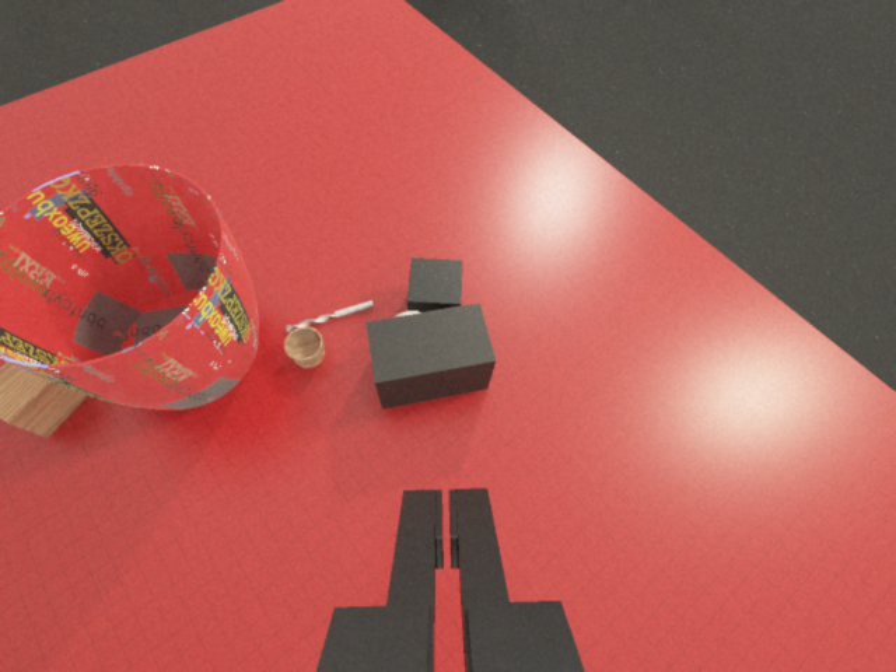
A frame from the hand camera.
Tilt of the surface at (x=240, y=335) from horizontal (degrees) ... 82
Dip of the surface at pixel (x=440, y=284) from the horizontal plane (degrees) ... 0
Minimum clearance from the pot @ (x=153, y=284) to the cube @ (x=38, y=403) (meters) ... 0.019
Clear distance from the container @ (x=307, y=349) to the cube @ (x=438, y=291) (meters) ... 0.077
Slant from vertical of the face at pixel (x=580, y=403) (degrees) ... 90
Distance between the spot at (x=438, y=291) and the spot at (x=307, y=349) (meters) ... 0.129
